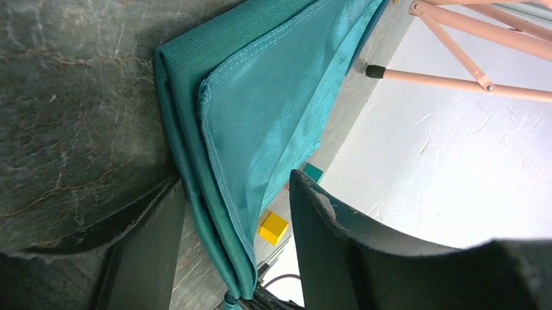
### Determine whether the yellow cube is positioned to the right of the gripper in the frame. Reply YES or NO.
YES

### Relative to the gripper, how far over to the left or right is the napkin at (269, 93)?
0.017 m right

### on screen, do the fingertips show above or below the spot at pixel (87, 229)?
above

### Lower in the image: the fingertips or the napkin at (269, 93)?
the fingertips

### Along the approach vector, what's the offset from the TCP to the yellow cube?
0.088 m

